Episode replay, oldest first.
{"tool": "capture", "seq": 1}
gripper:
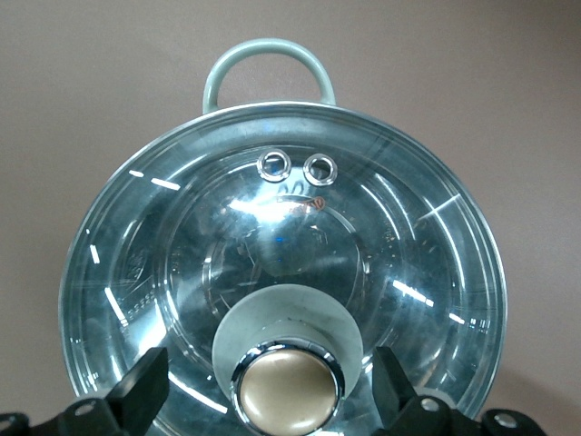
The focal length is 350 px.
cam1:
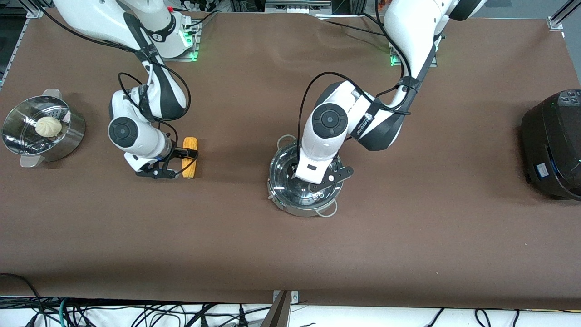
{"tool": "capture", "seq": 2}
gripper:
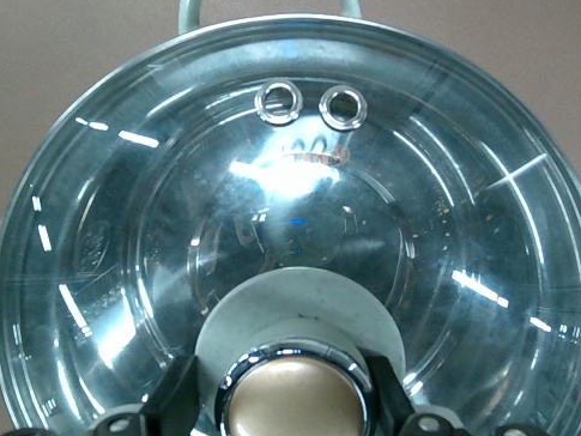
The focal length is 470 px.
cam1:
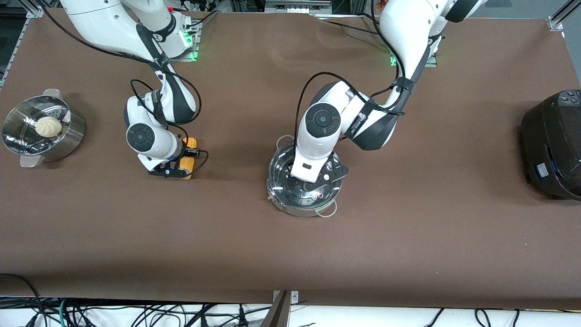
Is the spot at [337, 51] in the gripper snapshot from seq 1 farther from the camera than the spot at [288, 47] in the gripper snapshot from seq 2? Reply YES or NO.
YES
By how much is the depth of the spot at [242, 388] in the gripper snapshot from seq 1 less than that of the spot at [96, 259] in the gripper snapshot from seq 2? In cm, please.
6.3
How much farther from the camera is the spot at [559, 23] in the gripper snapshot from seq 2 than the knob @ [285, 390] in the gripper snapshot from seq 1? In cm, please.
15.7
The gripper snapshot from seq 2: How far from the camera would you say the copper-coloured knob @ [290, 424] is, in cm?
12.7
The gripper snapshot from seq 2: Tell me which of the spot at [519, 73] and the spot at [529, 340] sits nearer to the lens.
spot at [529, 340]
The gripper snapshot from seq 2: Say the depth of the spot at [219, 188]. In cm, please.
19.4
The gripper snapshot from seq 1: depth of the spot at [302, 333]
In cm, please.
14.0
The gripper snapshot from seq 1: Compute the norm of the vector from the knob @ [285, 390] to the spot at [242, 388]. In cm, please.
1.6
